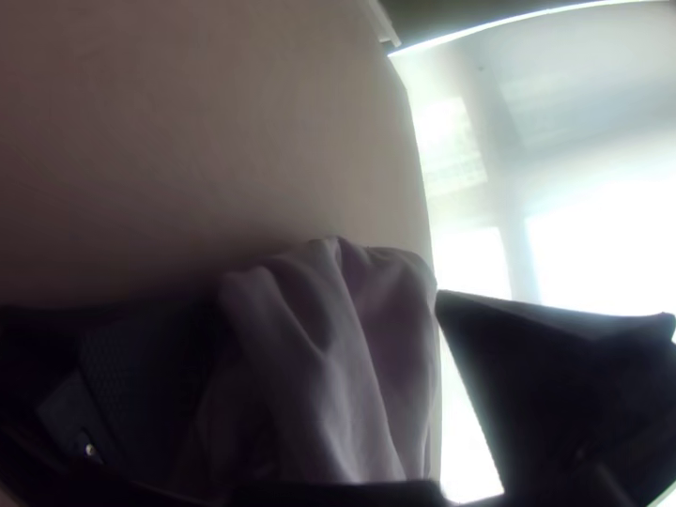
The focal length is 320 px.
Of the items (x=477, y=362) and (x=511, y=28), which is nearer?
(x=477, y=362)

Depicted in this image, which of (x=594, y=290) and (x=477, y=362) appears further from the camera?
(x=594, y=290)

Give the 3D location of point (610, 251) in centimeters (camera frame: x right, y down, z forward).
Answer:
(50.3, 1.4, 43.9)

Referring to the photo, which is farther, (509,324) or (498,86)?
(498,86)

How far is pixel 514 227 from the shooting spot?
0.555 metres

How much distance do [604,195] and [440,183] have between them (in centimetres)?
36.2

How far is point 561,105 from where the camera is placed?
0.554 metres

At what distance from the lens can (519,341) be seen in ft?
0.210

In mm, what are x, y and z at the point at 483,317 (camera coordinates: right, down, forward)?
(38, 18, 78)

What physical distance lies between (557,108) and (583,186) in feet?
0.691

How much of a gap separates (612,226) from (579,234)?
0.076 meters

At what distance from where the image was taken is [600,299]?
1.416ft

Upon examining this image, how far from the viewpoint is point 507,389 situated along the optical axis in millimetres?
66

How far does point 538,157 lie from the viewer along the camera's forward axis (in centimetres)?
56.1

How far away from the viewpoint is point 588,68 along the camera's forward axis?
0.530 metres

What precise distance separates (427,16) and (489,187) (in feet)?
2.258

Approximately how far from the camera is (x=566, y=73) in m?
0.560

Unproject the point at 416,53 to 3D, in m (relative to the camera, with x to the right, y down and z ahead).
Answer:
(0.232, -0.576, 0.791)

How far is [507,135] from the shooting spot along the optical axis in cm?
60.8

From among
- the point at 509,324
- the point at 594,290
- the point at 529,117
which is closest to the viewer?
the point at 509,324

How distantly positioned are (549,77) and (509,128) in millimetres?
209

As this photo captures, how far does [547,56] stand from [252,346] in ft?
3.083

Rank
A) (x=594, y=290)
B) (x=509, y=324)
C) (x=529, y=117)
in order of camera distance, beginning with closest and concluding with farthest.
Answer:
(x=509, y=324)
(x=594, y=290)
(x=529, y=117)
